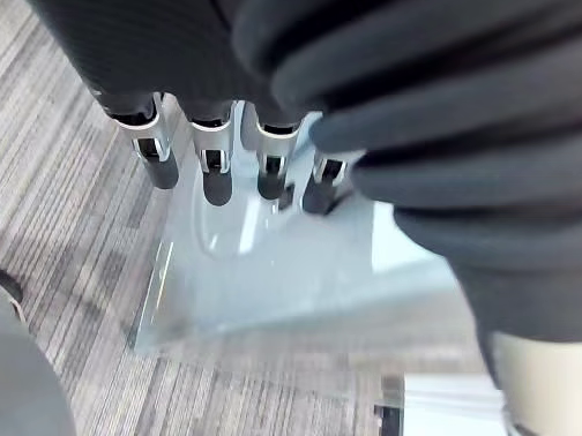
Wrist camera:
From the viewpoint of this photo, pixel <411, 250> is 13.4 cm away.
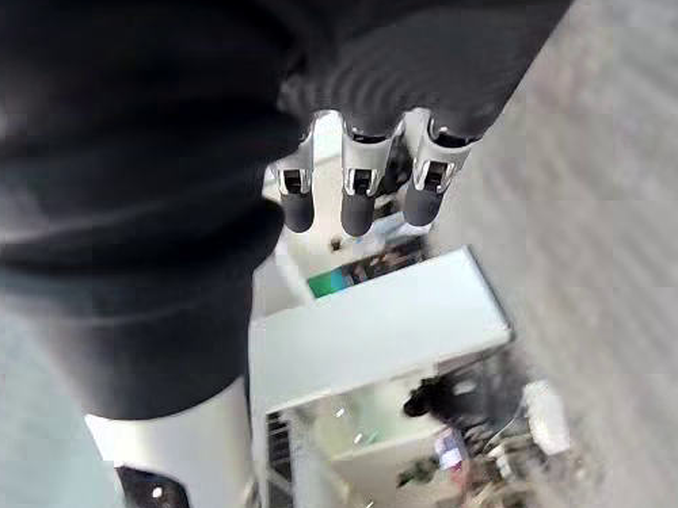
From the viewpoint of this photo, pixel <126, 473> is 6.7 cm away.
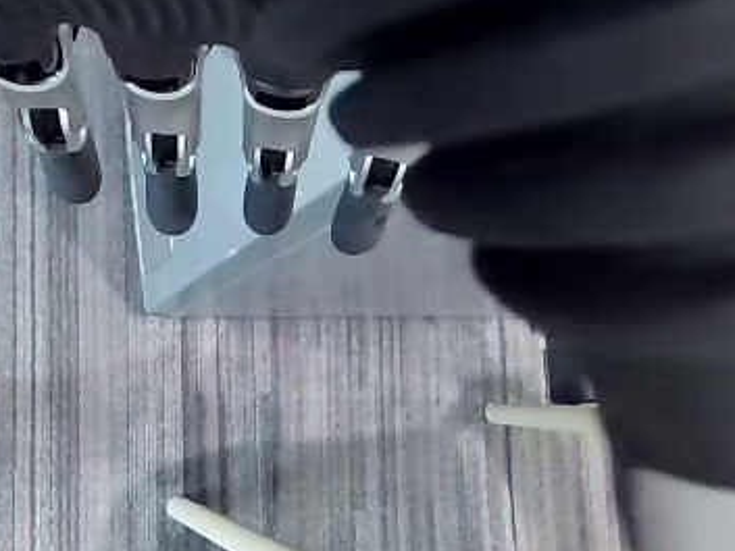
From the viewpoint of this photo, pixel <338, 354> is 70.1 cm away.
